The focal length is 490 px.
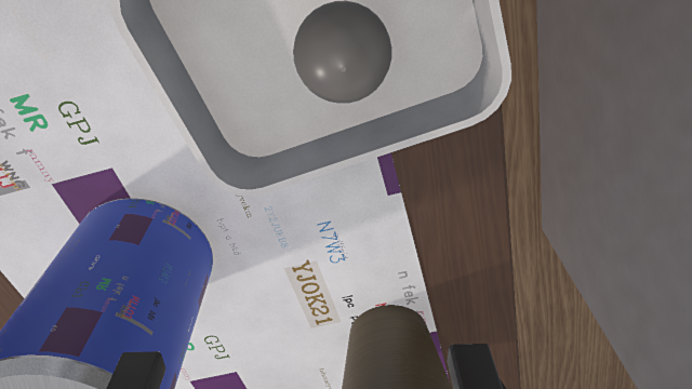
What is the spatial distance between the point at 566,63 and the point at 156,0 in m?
0.92

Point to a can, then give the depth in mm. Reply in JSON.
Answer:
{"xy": [109, 299], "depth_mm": 200}

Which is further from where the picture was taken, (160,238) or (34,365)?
(160,238)

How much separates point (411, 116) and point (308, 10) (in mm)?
64

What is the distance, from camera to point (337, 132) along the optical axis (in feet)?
0.79

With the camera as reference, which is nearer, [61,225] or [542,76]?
[61,225]

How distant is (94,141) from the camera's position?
24.4cm

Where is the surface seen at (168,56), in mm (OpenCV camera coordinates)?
(-75, -58, 209)

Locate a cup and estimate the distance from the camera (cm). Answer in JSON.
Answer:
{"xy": [393, 352], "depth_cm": 27.0}

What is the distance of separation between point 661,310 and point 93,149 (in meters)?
0.85

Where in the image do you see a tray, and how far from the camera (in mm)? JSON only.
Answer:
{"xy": [269, 108], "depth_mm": 234}

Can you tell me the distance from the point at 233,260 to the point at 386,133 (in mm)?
125

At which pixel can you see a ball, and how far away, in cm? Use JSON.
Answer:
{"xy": [342, 52], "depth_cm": 18.1}

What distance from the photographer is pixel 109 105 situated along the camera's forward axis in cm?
23.4

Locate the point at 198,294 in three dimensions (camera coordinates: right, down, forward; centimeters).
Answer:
(-7.4, 5.0, 24.9)

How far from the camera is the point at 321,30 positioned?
0.18m

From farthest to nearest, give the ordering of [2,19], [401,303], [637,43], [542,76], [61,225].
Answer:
[542,76] → [637,43] → [401,303] → [61,225] → [2,19]

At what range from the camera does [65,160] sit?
0.819ft

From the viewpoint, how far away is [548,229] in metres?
1.31

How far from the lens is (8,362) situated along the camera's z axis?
0.17 metres

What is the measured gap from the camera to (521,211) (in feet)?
4.38
